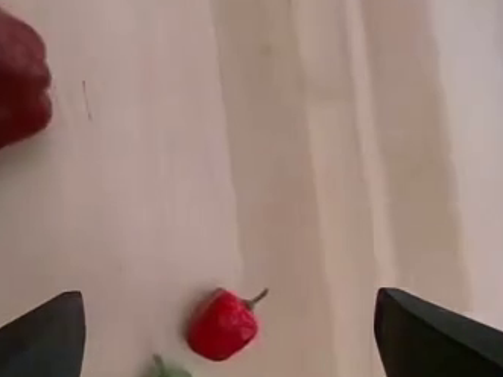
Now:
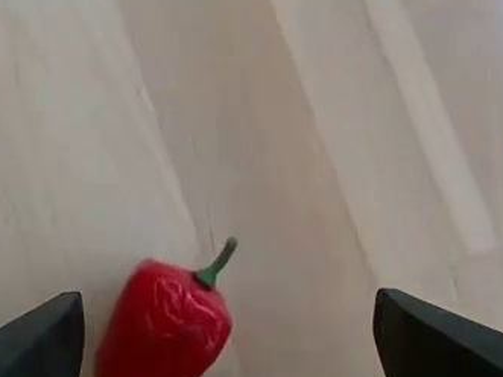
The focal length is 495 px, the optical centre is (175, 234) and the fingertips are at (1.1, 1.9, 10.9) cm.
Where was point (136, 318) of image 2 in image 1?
[213, 318]
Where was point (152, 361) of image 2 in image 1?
[216, 339]
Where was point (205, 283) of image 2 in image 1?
[249, 306]
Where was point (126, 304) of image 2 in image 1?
[210, 311]
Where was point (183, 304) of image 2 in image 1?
[238, 316]
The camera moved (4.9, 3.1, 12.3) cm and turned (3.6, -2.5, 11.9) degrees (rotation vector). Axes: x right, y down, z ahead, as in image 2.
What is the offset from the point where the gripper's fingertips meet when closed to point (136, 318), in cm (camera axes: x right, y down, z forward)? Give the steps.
Match in image 1: (213, 318)
Lens distortion: small
With the camera's turn undone = (213, 318) rotated by (-3.6, 2.5, -11.9) degrees = (255, 339)
Disparity in x = 255 − 136 = 119 px
Pixels from centre = 255 − 175 = 80 px
Depth = (focal length × move right − pixels from centre × move ahead) / disparity = (495 × 4.9 − 80 × 12.3) / 119 = (2425.5 − 984) / 119 = 1441.5 / 119 = 12.1 cm
Right of the camera = (x − centre x) × depth / focal length = (136 − 175) × 12.1 / 495 = -1.0 cm
Down from the camera = (y − centre y) × depth / focal length = (318 − 234) × 12.1 / 495 = 2.1 cm
Offset = (right, down, depth) − fingertips = (-1.0, 2.1, 12.1) − (1.1, 1.9, 10.9) = (-2.1, 0.2, 1.2) cm
Would closing now pinch that exact spot? maybe
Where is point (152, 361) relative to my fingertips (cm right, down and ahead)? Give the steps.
Match in image 1: (216, 339)
Lens distortion: small
With the camera's turn undone = (216, 339) rotated by (-3.6, 2.5, -11.9) degrees = (263, 359)
Disparity in x = 263 − 152 = 111 px
Pixels from centre = 263 − 175 = 88 px
Depth = (focal length × move right − pixels from centre × move ahead) / disparity = (495 × 4.9 − 88 × 12.3) / 111 = (2425.5 − 1082.4) / 111 = 1343.1 / 111 = 12.1 cm
Right of the camera = (x − centre x) × depth / focal length = (152 − 175) × 12.1 / 495 = -0.6 cm
Down from the camera = (y − centre y) × depth / focal length = (361 − 234) × 12.1 / 495 = 3.1 cm
Offset = (right, down, depth) − fingertips = (-0.6, 3.1, 12.1) − (1.1, 1.9, 10.9) = (-1.7, 1.2, 1.2) cm
Would closing now pinch that exact spot? maybe
